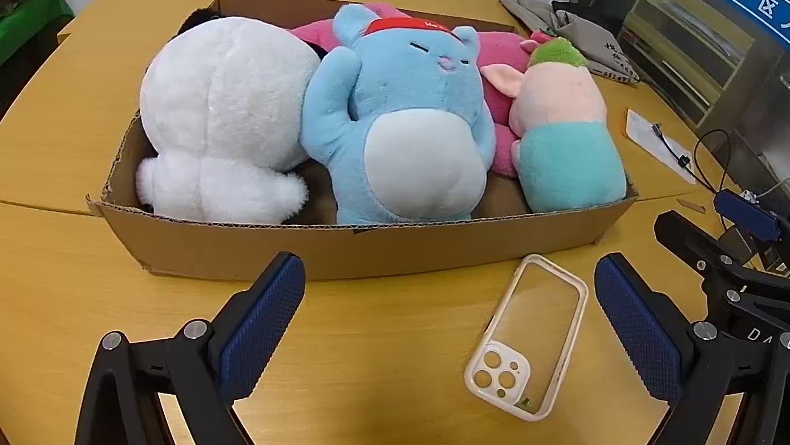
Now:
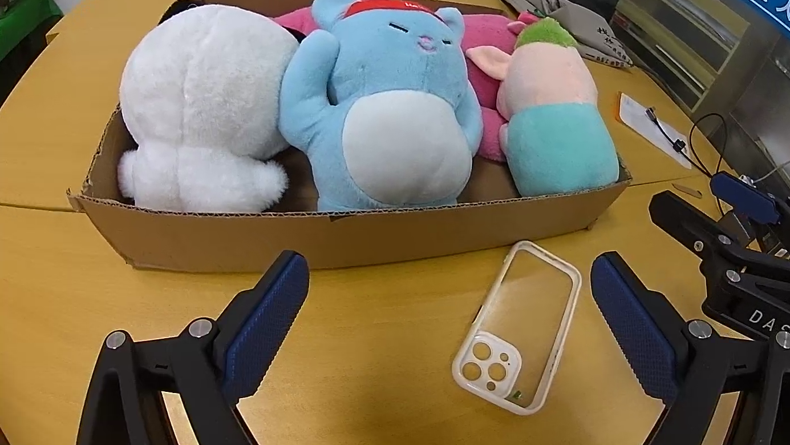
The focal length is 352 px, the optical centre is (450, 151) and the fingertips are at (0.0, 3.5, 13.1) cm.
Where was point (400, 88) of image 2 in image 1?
[420, 106]
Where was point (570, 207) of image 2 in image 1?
[579, 222]
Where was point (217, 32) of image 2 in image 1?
[240, 45]
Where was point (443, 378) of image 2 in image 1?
[456, 385]
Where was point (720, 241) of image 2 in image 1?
[722, 261]
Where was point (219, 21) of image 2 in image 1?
[242, 34]
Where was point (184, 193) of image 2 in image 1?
[206, 203]
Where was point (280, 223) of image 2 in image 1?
[303, 235]
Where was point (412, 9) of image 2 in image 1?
[432, 29]
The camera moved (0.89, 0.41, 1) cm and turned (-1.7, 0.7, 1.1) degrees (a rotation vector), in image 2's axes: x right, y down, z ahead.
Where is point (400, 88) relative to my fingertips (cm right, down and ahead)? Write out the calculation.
Match in image 1: (420, 106)
Lens distortion: small
Corrected for the turn = (420, 106) rotated by (1.7, -0.7, -1.1) degrees = (415, 96)
Shift in x = 415 - 400 = 15 px
Pixels from centre = 415 - 450 = -35 px
Depth = (focal length * move right - pixels from centre * move ahead) / shift = (352 * 0.89 - (-35) * 1) / 15 = (313.28 - (-35)) / 15 = 348.28 / 15 = 23.2 cm
Right of the camera = (x - centre x) * depth / focal length = (400 - 450) * 23.2 / 352 = -3.3 cm
Down from the camera = (y - centre y) * depth / focal length = (88 - 151) * 23.2 / 352 = -4.2 cm
Offset = (right, down, depth) - fingertips = (-3.3, -4.2, 23.2) - (0.0, 3.5, 13.1) = (-3.3, -7.7, 10.1) cm
Between the fingers? no
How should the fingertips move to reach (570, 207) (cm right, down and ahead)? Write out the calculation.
Match in image 1: (579, 222)
Lens distortion: small
Corrected for the turn = (579, 222) rotated by (1.7, -0.7, -1.1) degrees = (575, 208)
Shift in x = 575 - 570 = 5 px, too small to triangulate
Depth by eye ~ 28.3 cm
Right of the camera ~ 10.2 cm
Down from the camera ~ 4.7 cm
Offset = (right, down, depth) - fingertips = (10.2, 4.7, 28.3) - (0.0, 3.5, 13.1) = (10.2, 1.2, 15.2) cm
Between the fingers? no
